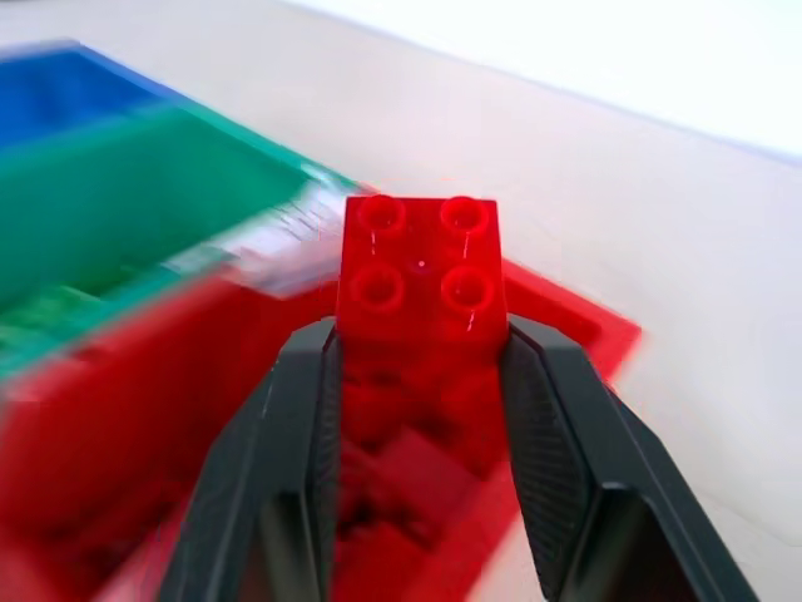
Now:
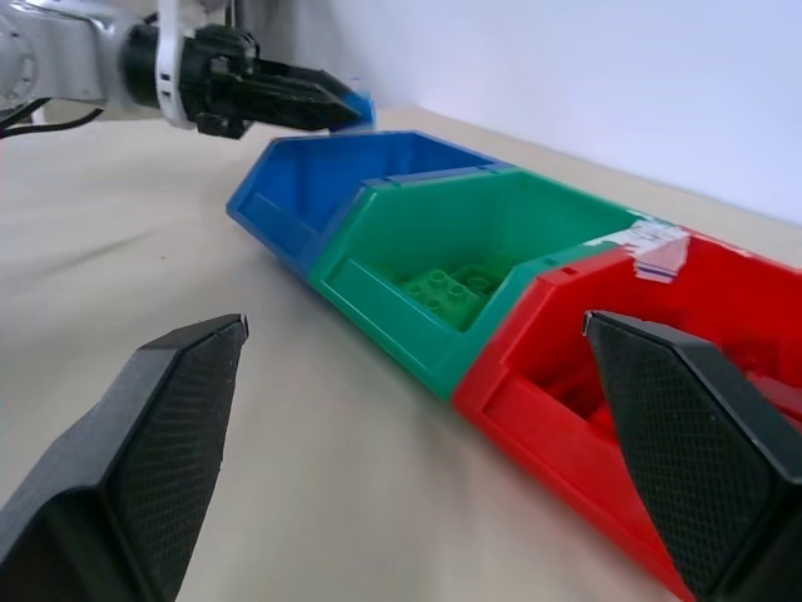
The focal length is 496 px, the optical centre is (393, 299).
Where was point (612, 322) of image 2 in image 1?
on the gripper
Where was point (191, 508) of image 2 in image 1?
on the gripper
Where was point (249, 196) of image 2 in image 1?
out of view
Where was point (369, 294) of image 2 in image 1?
out of view
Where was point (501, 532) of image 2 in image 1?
out of view
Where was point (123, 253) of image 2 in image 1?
out of view
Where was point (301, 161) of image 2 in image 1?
out of view
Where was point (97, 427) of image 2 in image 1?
on the gripper
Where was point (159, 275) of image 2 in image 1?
out of view
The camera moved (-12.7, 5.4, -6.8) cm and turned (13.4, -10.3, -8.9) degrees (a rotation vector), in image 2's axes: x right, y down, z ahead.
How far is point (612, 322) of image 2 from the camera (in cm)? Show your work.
Same point in image 1: it moves with the camera, so can't triangulate
Estimated depth ≈ 9.4 cm
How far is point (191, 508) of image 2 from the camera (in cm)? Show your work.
Same point in image 1: it moves with the camera, so can't triangulate
Estimated depth ≈ 7.3 cm
